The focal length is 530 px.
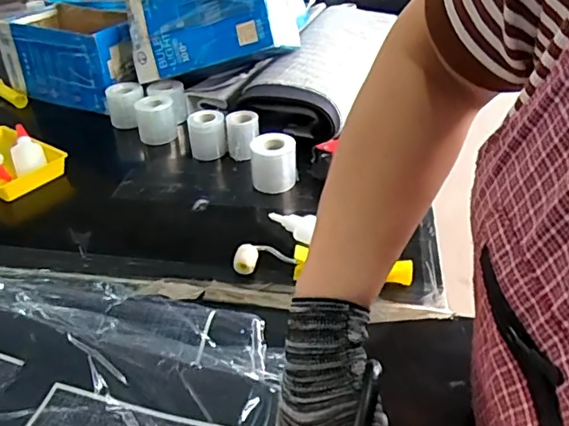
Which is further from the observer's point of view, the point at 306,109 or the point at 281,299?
the point at 306,109

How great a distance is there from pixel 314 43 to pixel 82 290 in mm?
642

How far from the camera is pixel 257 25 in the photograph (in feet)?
2.691

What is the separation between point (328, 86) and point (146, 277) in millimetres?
438

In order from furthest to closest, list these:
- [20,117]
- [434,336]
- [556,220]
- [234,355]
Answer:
[20,117] → [434,336] → [234,355] → [556,220]

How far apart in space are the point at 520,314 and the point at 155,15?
0.771 m

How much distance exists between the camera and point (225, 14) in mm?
819

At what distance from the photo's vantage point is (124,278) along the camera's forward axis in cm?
61.2

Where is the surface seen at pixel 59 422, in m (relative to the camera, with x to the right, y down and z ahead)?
(-0.186, 0.172, 0.438)

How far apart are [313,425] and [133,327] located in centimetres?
24.4

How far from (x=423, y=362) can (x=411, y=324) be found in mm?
40

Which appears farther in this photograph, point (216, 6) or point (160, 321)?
point (216, 6)

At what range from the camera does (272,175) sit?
0.740 metres

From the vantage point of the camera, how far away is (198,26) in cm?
83.3

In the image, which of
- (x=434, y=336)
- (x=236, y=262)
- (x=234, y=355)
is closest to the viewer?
(x=234, y=355)

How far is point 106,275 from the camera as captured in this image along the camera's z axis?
61.6cm

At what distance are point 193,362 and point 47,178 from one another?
42.6 centimetres

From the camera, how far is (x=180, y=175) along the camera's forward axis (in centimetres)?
79.4

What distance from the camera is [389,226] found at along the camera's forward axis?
14.27 inches

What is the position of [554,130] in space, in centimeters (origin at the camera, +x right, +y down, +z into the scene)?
(12.5, -3.8, 24.6)

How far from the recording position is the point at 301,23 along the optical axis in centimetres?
108.4

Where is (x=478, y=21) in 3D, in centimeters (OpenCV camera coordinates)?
(11.8, -11.7, 31.8)

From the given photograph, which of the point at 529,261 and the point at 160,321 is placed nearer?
the point at 529,261
